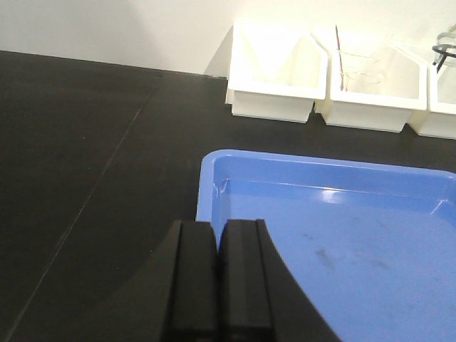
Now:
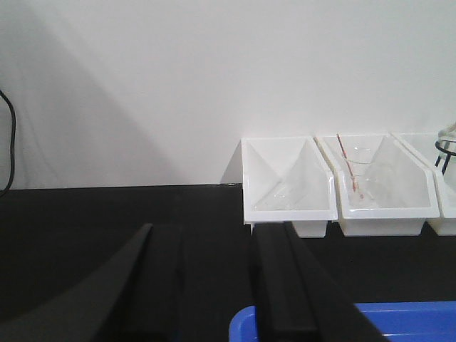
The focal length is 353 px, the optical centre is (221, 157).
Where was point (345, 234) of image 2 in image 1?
[327, 123]
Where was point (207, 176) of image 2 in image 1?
[191, 63]
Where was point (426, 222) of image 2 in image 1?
[408, 124]
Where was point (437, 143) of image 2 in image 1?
[434, 47]
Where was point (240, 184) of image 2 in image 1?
[225, 76]
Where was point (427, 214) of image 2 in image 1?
[414, 106]
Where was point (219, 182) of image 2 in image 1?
[202, 73]
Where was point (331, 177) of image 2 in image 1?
[325, 55]
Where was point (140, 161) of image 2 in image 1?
[120, 34]
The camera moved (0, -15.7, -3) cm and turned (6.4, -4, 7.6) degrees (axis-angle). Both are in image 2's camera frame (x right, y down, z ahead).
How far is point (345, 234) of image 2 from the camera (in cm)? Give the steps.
Match in image 1: (327, 123)
Lens distortion: small
With the camera's turn undone = (327, 123) rotated by (-6.4, 4, -7.6) degrees = (351, 147)
Shift in y = 147 - 234 = -87 px
Pixels from centre = 147 - 157 = -10 px
Depth = (focal length * move down - pixels from centre * move ahead) / shift = (353 * (-15.7) - (-10) * (-3)) / (-87) = (-5542.1 - 30) / (-87) = -5572.1 / (-87) = 64.0 cm
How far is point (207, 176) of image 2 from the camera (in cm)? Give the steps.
Match in image 1: (191, 63)
Lens distortion: small
With the camera's turn undone = (191, 63) rotated by (-6.4, 4, -7.6) degrees = (207, 107)
Shift in y = 107 - 176 = -69 px
Pixels from centre = 107 - 157 = -50 px
Depth = (focal length * move down - pixels from centre * move ahead) / shift = (353 * (-15.7) - (-50) * (-3)) / (-69) = (-5542.1 - 150) / (-69) = -5692.1 / (-69) = 82.5 cm
